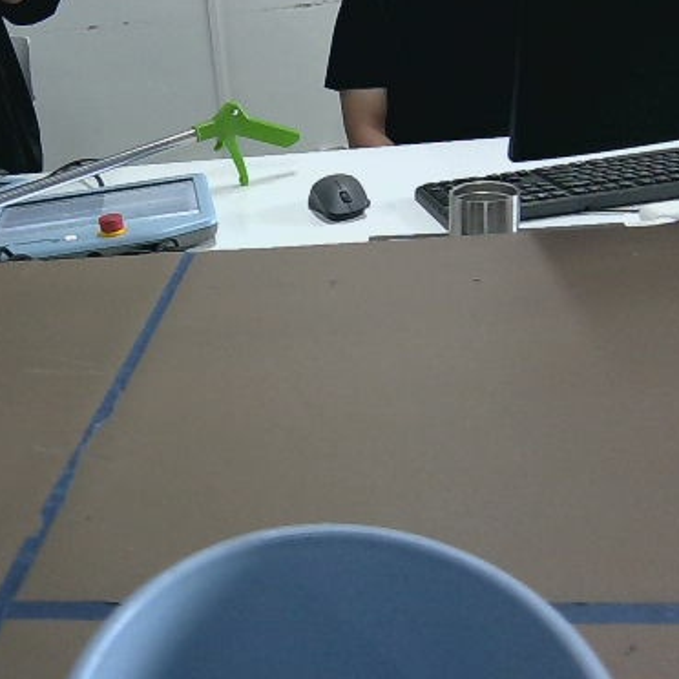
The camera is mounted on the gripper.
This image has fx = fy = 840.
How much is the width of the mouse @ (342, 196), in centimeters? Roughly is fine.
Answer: I'd estimate 8 centimeters.
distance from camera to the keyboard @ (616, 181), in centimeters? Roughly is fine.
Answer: Somewhere near 100 centimeters.
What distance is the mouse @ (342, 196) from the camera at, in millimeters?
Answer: Roughly 1050 millimeters.
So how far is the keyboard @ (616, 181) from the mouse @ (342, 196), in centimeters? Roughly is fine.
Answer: Roughly 32 centimeters.
